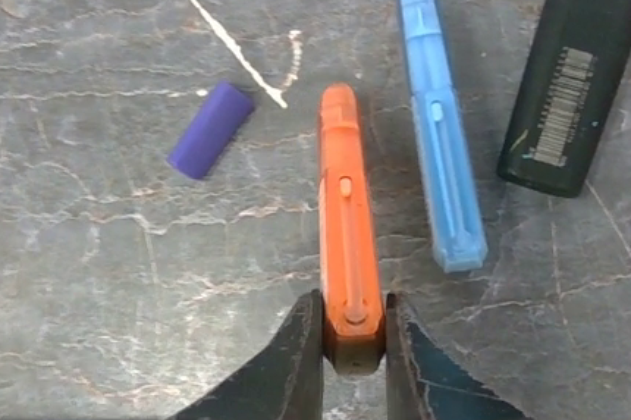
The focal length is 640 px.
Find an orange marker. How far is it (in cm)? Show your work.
Position in the image: (347, 232)
Opposite edges: (320, 230), (371, 228)
Span in pixels = sqrt((371 - 320)^2 + (230 - 228)^2) = 51 px
True span ≈ 1.2 cm
Depth = focal length * true span / span in pixels = 640 * 1.2 / 51 = 15.1 cm
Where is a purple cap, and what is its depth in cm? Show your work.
Position in the image: (226, 109)
Opposite edges: (180, 172), (238, 91)
Span in pixels = sqrt((238 - 180)^2 + (172 - 91)^2) = 100 px
True span ≈ 3.0 cm
Depth = focal length * true span / span in pixels = 640 * 3.0 / 100 = 19.2 cm
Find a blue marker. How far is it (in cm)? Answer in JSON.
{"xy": [460, 244], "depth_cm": 15.9}
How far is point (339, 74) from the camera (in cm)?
19.6
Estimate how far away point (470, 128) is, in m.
0.188
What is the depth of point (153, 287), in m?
0.197
